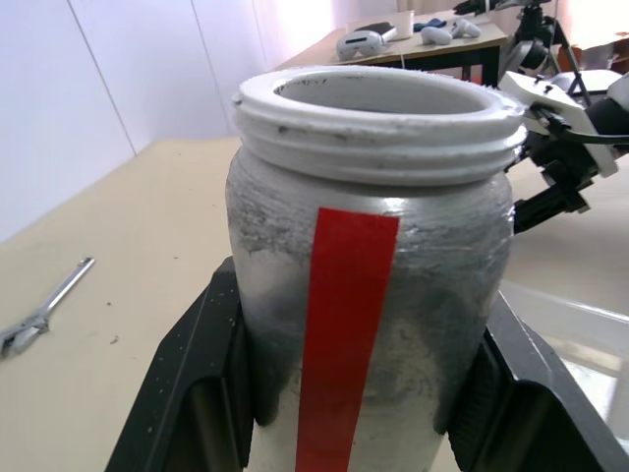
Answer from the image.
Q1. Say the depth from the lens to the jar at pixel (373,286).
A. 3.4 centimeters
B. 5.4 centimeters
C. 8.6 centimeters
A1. B

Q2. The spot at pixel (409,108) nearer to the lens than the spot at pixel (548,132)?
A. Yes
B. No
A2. A

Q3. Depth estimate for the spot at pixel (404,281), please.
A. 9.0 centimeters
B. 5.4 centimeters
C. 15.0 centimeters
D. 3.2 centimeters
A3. B

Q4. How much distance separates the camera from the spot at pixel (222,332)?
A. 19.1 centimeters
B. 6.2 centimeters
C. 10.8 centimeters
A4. B

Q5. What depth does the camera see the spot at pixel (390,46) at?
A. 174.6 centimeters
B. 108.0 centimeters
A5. B

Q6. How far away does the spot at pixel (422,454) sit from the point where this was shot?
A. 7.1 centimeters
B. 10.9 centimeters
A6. A

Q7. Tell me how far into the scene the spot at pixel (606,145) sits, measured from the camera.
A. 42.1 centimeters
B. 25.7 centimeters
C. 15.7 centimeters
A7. B

